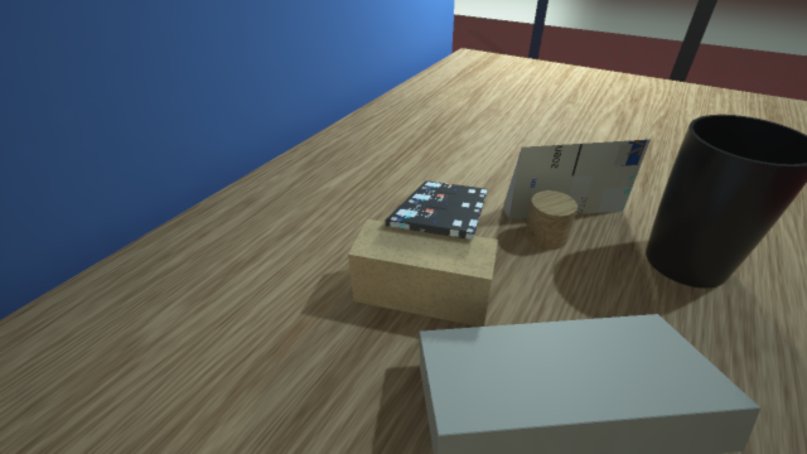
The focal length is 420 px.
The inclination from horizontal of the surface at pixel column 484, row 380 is 15 deg.
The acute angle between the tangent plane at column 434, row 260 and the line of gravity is 90 deg.
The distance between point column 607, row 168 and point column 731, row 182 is 12.7 cm.
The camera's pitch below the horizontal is 38 deg.
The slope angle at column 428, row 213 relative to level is 20 deg.
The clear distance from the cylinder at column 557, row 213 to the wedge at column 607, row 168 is 1.1 cm.
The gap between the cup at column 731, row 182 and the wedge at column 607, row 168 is 4.4 cm.
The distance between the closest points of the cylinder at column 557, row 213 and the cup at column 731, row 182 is 6.8 cm.
